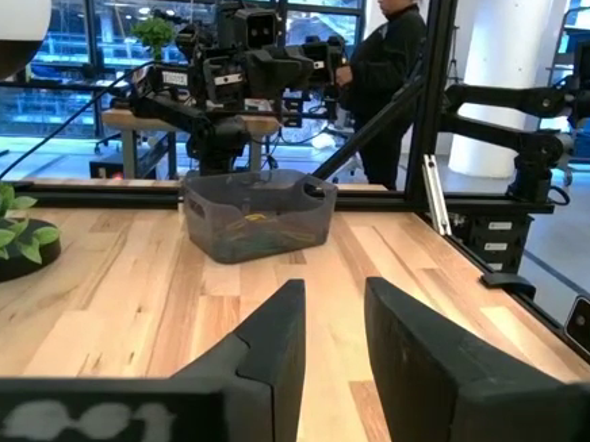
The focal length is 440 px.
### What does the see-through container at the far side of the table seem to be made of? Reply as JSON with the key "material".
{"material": "plastic"}

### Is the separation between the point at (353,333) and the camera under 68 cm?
Yep.

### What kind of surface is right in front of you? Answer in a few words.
A light wooden tabletop

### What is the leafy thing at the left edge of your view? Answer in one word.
Plant

